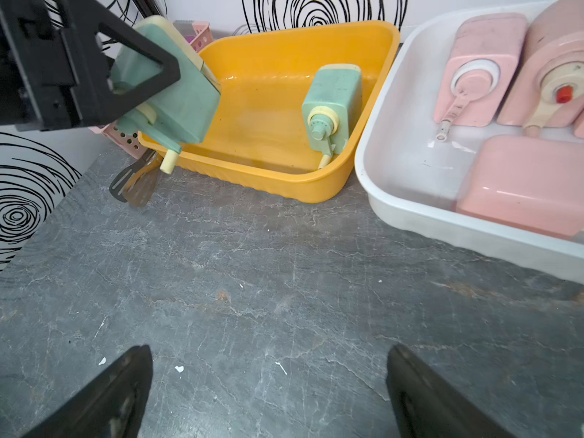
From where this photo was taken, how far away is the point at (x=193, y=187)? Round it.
38 cm.
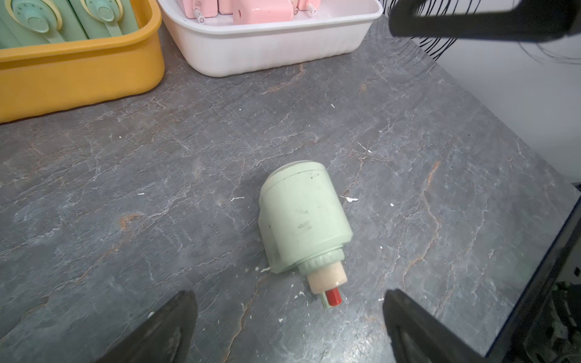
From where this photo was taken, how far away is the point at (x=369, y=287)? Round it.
21 cm.
